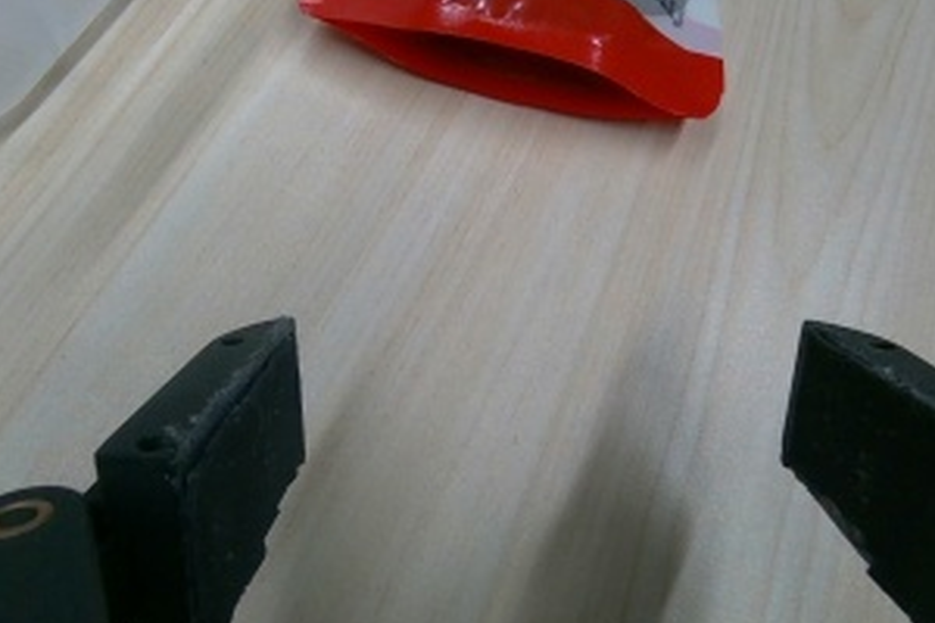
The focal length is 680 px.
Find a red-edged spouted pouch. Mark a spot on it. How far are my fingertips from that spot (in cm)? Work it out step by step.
Where the fingertips would meet: pixel (544, 363), depth ≈ 11.4 cm
Red-edged spouted pouch: pixel (571, 29), depth ≈ 13.5 cm
Ahead = object depth − fingertip depth = 13.5 − 11.4 = 2.1 cm
Right of the fingertips ≈ 0.8 cm
Down from the fingertips ≈ -6.5 cm
Straight-line distance = √(ahead² + right² + down²) = √(2.1² + 0.8² + (-6.5)²) = 6.9 cm
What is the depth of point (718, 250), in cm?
14.2
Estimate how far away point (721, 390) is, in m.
0.130
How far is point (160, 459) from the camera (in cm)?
6.2
